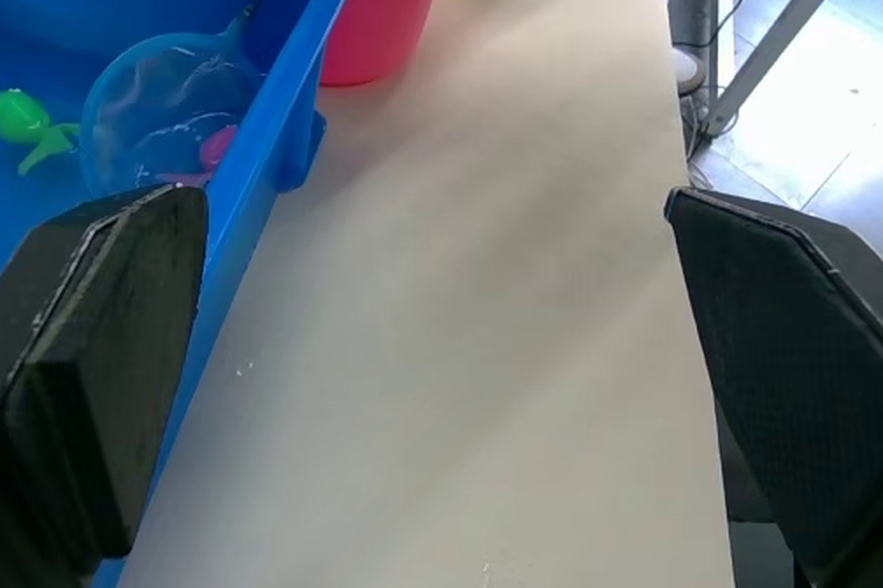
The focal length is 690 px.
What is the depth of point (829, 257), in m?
0.07
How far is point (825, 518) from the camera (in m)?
0.07
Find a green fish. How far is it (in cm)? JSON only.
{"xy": [18, 116], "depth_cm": 24.2}
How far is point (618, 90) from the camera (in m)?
0.37
